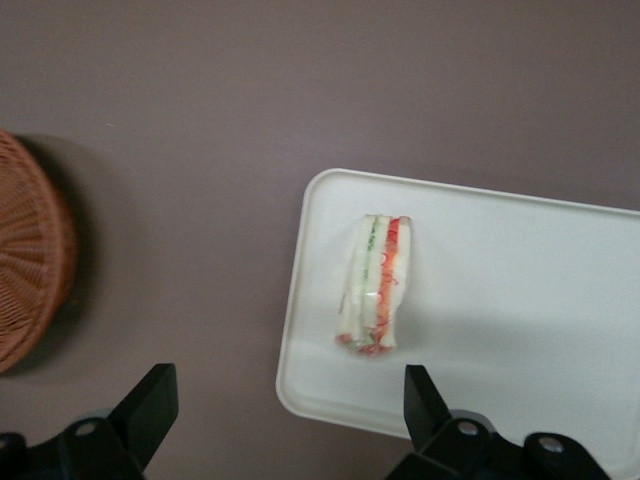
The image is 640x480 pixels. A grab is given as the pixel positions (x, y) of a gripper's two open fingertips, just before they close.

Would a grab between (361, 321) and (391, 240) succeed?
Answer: No

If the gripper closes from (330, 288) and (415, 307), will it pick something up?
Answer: Yes

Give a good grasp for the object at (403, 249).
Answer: [[338, 270], [416, 287]]

